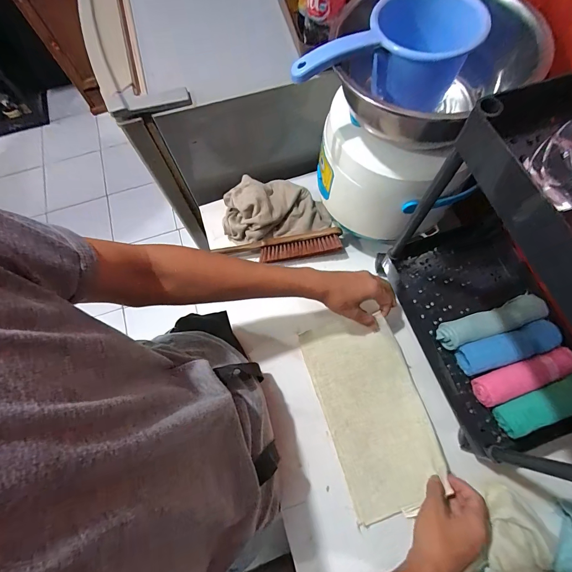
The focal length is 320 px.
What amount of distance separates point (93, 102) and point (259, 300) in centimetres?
166.2

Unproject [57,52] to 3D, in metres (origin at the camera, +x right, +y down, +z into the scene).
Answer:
(-1.082, -1.106, 1.532)

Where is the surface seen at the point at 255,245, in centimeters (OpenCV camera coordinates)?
(-5.5, -7.2, 57.9)

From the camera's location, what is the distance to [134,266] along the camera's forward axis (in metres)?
0.330

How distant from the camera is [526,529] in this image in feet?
1.414

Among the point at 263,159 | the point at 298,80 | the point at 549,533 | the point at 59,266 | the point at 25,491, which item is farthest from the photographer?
the point at 263,159

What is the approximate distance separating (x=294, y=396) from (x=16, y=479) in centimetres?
41.1

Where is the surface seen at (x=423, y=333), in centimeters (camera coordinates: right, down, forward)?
(21.0, 7.2, 49.6)

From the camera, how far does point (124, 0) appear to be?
856 millimetres

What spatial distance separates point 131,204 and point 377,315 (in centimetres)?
157.5

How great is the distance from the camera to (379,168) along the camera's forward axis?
0.443 m

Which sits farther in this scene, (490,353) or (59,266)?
(490,353)

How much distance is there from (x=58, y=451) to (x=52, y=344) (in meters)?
0.064

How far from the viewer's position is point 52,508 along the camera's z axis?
160 millimetres

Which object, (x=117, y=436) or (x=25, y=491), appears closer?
(x=25, y=491)

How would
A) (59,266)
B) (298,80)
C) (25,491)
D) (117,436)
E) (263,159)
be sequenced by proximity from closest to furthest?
1. (25,491)
2. (117,436)
3. (59,266)
4. (298,80)
5. (263,159)

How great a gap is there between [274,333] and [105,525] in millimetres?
390

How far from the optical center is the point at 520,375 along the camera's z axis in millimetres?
452

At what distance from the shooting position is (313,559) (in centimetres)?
44.4

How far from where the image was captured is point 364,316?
0.480 m

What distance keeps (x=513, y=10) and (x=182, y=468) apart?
21.69 inches

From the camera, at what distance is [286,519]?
466mm

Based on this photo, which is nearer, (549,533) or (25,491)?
(25,491)
